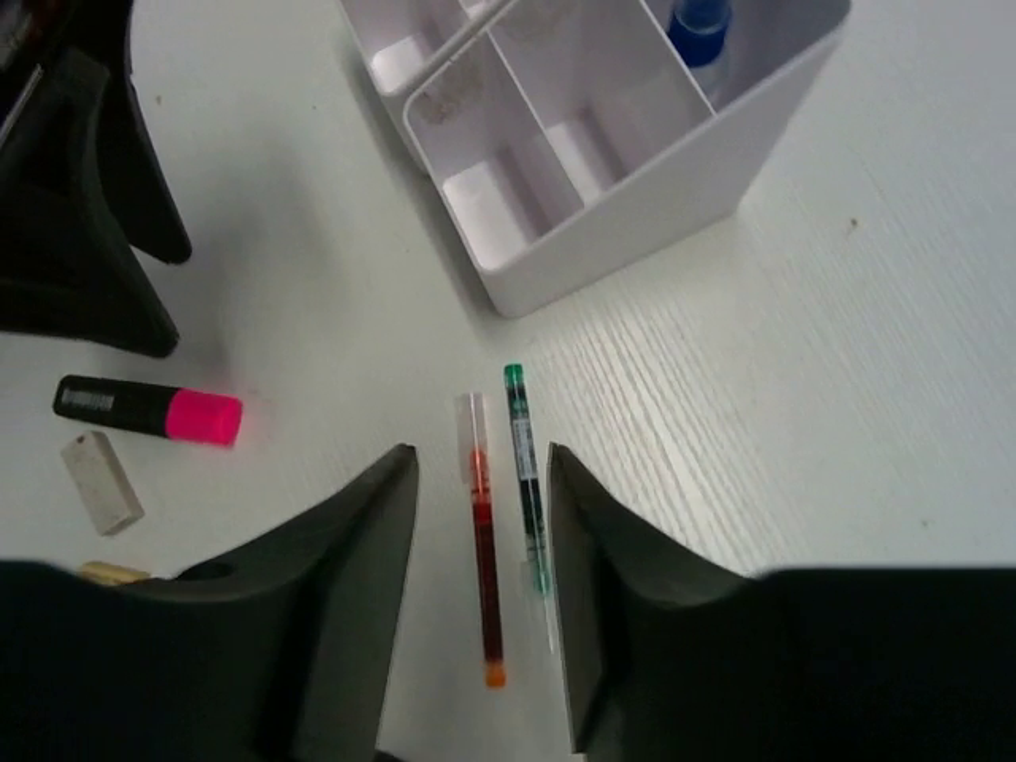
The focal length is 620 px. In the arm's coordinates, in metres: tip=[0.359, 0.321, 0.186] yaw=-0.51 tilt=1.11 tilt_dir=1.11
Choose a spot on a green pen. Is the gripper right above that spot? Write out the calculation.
Green pen: pixel (526, 478)
Going straight down, the gripper lands at: (526, 497)
Gap right in the picture ≈ 0.000 m
Gap up in the picture ≈ 0.009 m
Picture right, in the arm's axes = (cos(yaw), sin(yaw)) = (cos(-0.51), sin(-0.51)) = (0.873, -0.488)
Picture up, in the arm's axes = (-sin(yaw), cos(yaw)) = (0.488, 0.873)
Move = gap right · picture right + gap up · picture up = 0.000 · (0.873, -0.488) + 0.009 · (0.488, 0.873) = (0.004, 0.008) m
Goal = tip + move = (0.359, 0.321) + (0.004, 0.008) = (0.363, 0.329) m
Length of the move = √(0.004² + 0.008²) = 0.009 m
Lined up (within 0.02 m)? 0.009 < 0.02, so yes
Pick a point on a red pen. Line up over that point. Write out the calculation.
Red pen: pixel (483, 540)
Going straight down, the gripper lands at: (526, 497)
Gap right in the picture ≈ -0.021 m
Gap up in the picture ≈ -0.021 m
Picture right, in the arm's axes = (cos(yaw), sin(yaw)) = (cos(-0.51), sin(-0.51)) = (0.873, -0.488)
Picture up, in the arm's axes = (-sin(yaw), cos(yaw)) = (0.488, 0.873)
Move = gap right · picture right + gap up · picture up = -0.021 · (0.873, -0.488) + (-0.021) · (0.488, 0.873) = (-0.029, -0.008) m
Goal = tip + move = (0.359, 0.321) + (-0.029, -0.008) = (0.330, 0.313) m
Length of the move = √((-0.029)² + (-0.008)²) = 0.030 m
Already lined up (within 0.02 m)? 0.030 ≥ 0.02, so no
